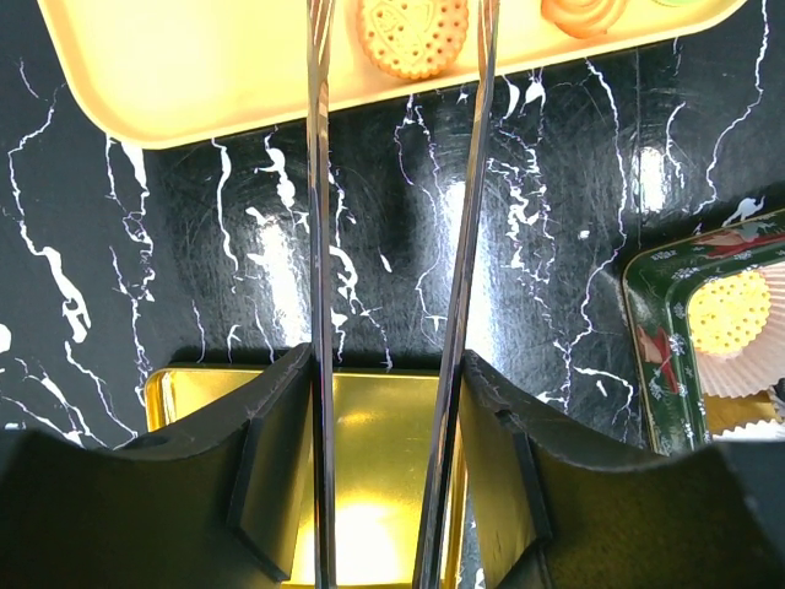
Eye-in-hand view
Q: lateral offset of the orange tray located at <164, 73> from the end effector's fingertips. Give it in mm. Left by 105 millimeters
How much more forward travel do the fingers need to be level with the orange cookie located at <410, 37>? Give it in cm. 13.7 centimeters
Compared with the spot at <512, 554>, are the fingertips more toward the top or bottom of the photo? Top
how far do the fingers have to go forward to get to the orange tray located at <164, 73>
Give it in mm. 138 millimeters
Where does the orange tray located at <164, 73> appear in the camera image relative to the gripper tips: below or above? Above
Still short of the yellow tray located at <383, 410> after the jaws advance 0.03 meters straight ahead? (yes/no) Yes
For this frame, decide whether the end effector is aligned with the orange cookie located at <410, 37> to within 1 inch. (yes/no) No
